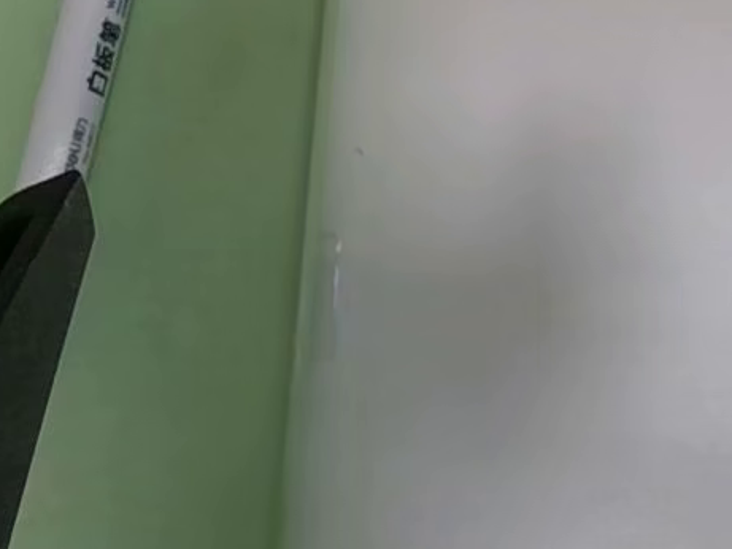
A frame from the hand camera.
I want to know how far the point at [616, 399] is from the marker at [91, 16]. Measure in inches. Leave out the unit. -> 6.2
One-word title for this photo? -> Workspace
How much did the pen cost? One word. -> Unknown
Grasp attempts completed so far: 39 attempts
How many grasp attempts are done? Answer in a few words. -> 39 attempts
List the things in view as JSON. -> ["white pen with black printing", "black gripper finger", "green surface", "smooth whitish surface"]
